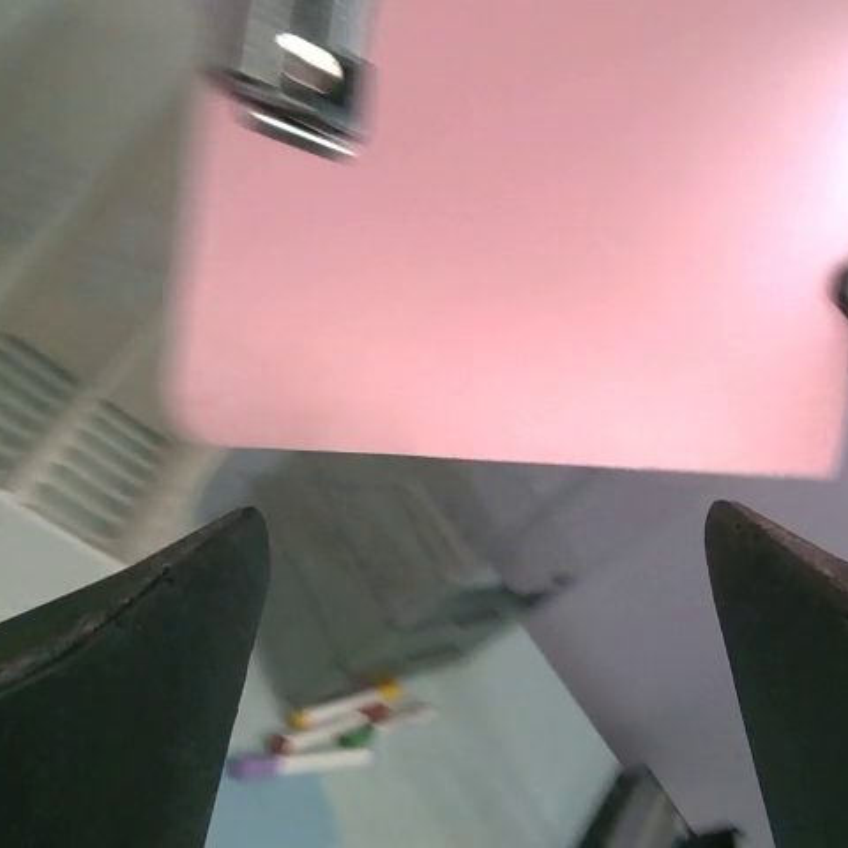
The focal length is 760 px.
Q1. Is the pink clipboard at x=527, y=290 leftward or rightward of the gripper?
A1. right

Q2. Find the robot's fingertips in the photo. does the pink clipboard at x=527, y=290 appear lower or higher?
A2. higher

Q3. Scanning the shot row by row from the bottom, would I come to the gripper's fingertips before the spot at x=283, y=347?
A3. yep

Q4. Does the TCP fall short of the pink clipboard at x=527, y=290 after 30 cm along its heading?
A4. nope

